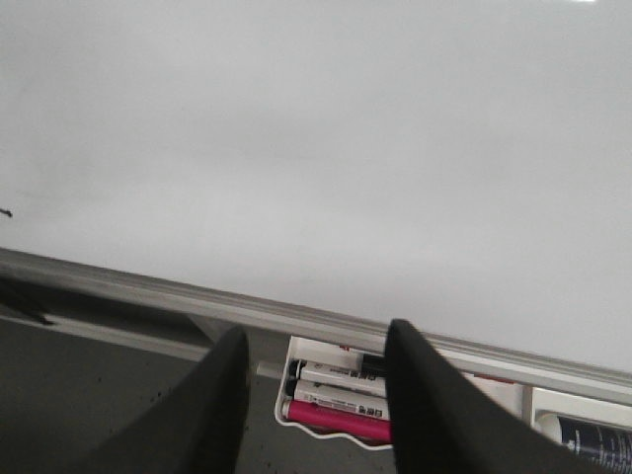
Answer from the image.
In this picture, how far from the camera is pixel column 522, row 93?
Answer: 19.1 cm
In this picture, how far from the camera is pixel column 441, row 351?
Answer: 26.1 cm
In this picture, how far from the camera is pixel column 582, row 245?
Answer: 21.7 cm
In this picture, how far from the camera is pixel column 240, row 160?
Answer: 23.8 cm
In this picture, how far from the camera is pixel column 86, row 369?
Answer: 112.0 cm
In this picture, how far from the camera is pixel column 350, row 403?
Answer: 39.8 cm
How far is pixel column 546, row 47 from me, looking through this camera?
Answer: 18.2 cm
